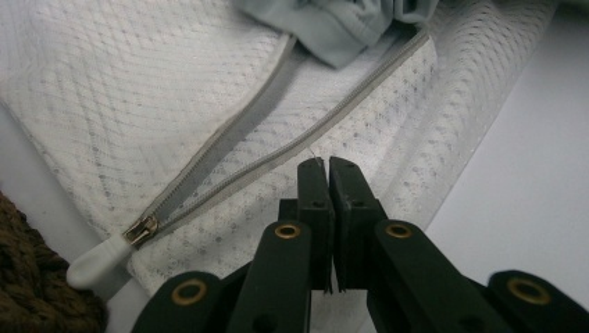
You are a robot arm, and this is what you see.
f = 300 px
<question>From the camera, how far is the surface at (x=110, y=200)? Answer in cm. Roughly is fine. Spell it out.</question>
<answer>Ten centimetres.</answer>
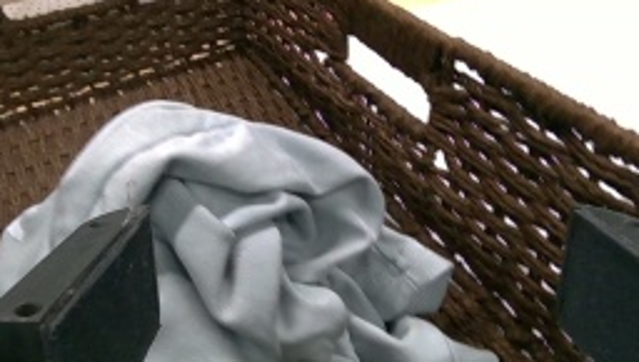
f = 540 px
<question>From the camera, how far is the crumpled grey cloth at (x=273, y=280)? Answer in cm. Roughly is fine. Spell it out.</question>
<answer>Sixteen centimetres.</answer>
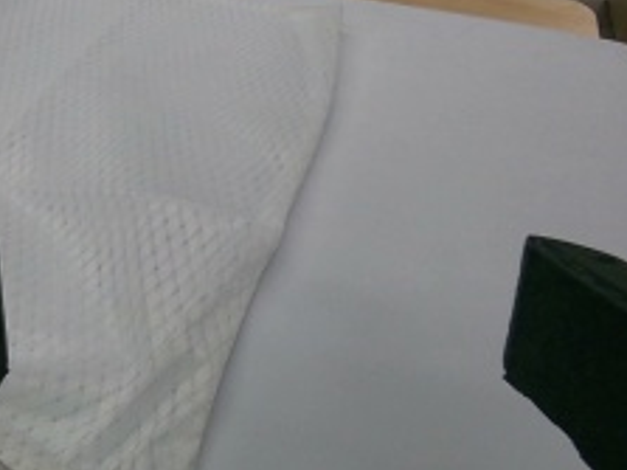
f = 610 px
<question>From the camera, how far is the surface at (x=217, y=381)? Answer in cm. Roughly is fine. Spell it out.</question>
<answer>Twenty centimetres.</answer>
